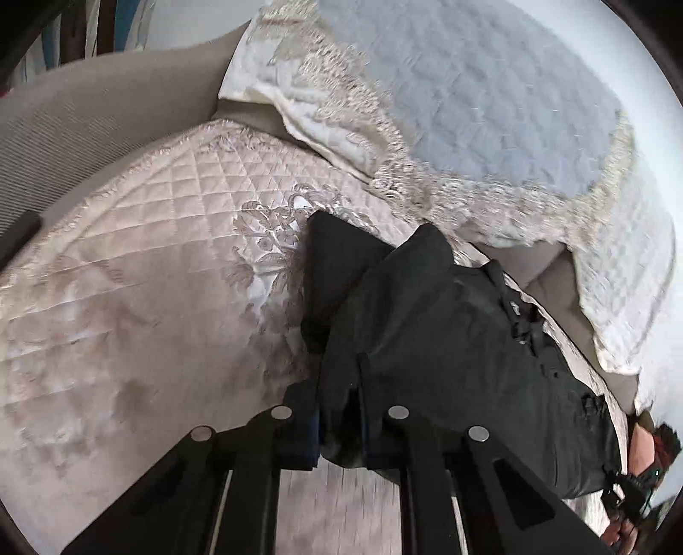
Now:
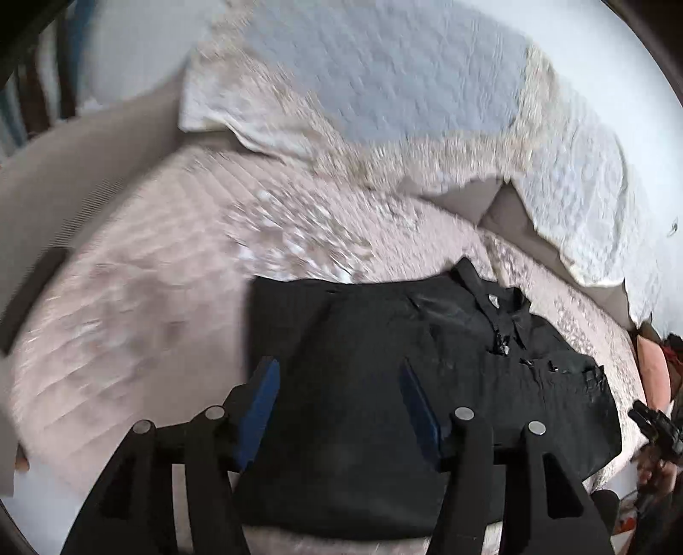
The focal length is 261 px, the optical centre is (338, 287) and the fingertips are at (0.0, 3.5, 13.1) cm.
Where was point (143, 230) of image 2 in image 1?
[130, 217]
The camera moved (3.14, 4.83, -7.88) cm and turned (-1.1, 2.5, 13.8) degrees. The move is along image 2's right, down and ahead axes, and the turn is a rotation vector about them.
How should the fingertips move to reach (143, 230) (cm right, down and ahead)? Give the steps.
Same point in image 1: (130, 217)
Lens distortion: noticeable, but triangulation still works here
With the camera's turn undone = (130, 217) rotated by (1.1, -2.5, -13.8) degrees = (98, 264)
Shift in x = 98 − 143 = -45 px
Pixels from centre = 98 − 338 = -240 px
Depth = (focal length × move right − pixels from centre × move ahead) ÷ shift = (261 × 3.14 − (-240) × (-7.88)) ÷ (-45) = (819.54 − 1891.2) ÷ (-45) = -1071.66 ÷ (-45) = 23.8 cm
Right of the camera ≈ -23.0 cm
Down from the camera ≈ -6.8 cm
Offset = (right, down, depth) − fingertips = (-23.0, -6.8, 23.8) − (0.0, 3.5, 13.1) = (-23.0, -10.3, 10.7) cm
Would closing now pinch that exact spot? no
